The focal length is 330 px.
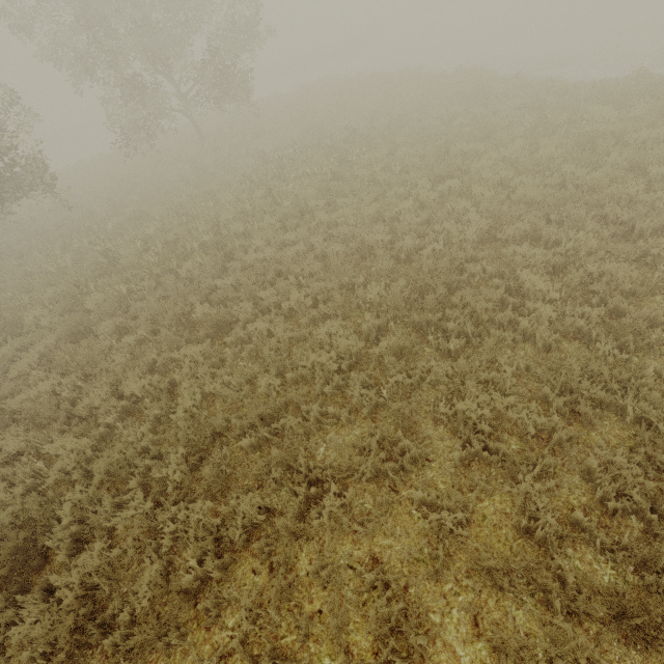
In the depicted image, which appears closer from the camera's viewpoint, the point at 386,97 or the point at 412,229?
the point at 412,229

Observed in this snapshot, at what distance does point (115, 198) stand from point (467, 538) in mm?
19374

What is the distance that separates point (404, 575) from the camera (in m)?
3.51

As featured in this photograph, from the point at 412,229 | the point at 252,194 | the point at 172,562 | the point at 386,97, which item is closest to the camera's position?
the point at 172,562

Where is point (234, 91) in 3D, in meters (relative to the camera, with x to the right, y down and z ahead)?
(-5.15, -12.76, 17.64)

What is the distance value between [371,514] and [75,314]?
8.38 m

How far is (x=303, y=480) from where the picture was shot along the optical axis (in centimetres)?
431

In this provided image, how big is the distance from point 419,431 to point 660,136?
10034 millimetres

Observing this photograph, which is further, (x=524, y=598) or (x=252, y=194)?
(x=252, y=194)

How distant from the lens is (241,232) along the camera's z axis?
9859mm

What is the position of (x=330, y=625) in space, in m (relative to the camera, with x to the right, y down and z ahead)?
(-0.01, 2.74, 3.11)

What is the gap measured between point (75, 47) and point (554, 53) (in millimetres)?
24350

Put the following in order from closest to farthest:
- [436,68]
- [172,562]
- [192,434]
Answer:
[172,562] < [192,434] < [436,68]

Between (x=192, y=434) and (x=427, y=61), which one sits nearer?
(x=192, y=434)

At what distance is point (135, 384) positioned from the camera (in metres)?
5.85

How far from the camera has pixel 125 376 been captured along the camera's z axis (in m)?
6.36

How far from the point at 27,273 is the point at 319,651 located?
48.4 feet

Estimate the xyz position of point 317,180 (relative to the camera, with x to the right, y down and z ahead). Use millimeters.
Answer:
(-476, -5165, 11281)

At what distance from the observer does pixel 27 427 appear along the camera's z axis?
6.44 metres

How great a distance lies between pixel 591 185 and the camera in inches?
293

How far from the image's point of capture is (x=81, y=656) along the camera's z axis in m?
3.72

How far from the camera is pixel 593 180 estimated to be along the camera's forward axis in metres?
7.37

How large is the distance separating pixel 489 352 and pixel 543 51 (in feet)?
78.0
